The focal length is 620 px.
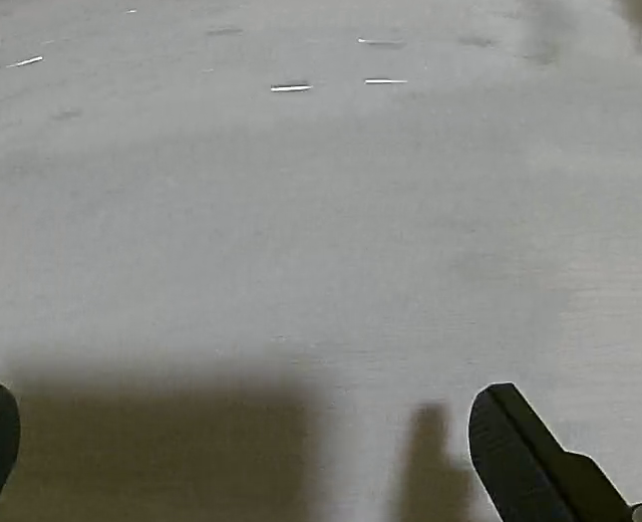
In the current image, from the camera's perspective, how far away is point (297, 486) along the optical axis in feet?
0.552

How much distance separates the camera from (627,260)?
0.171 metres

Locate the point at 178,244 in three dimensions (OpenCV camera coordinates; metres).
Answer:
(-0.043, -0.005, 0.182)

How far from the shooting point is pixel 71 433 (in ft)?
0.556

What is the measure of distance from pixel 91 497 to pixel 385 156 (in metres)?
0.136

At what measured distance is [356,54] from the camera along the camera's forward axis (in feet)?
0.640

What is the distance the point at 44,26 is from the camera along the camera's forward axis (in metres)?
0.198

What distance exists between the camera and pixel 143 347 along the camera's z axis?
175mm

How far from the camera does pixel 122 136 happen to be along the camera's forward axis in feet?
0.622

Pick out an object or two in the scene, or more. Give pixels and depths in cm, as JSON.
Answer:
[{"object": "white knit garment", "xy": [208, 182], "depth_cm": 18.7}]

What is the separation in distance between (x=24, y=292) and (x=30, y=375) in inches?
1.04

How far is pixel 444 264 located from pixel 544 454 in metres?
0.089

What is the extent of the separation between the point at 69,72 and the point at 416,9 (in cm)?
12.1

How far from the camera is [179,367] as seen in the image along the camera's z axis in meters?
0.174

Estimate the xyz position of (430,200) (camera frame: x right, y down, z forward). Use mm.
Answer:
(33, -18, 183)
